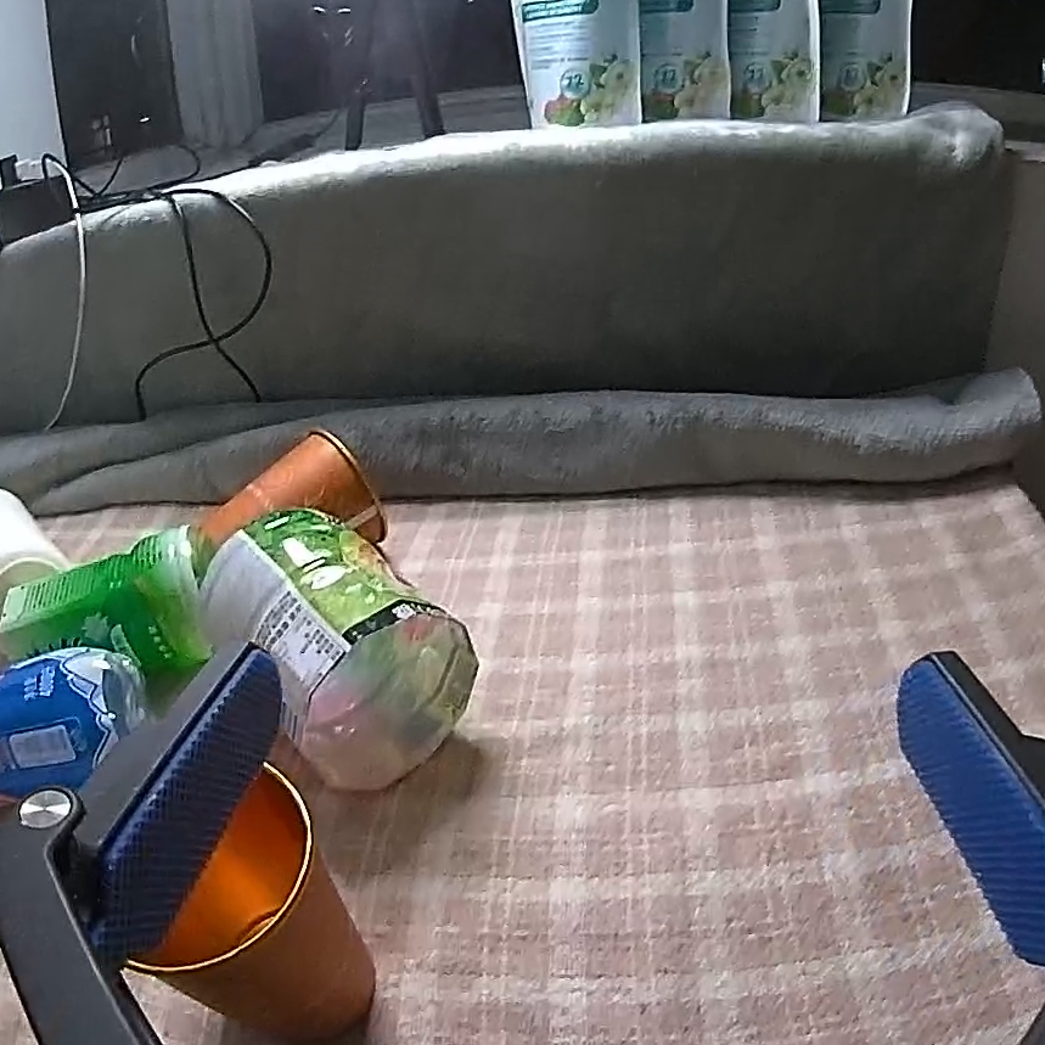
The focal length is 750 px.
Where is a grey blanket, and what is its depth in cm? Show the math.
Location: (576, 443)
Edge pixels: (477, 397), (482, 493)
Size in pixels = sqrt((482 - 477)**2 + (493 - 397)**2) = 96 px
Physical size ~ 5.6 cm
Depth = focal length * physical size / size in pixels = 750 * 5.6 / 96 = 43.8 cm
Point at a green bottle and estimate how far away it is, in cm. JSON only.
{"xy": [136, 602], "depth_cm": 29.1}
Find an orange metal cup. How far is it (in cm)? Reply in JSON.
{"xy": [264, 942], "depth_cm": 13.4}
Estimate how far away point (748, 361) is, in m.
0.450
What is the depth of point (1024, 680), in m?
0.273
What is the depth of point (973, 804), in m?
0.079
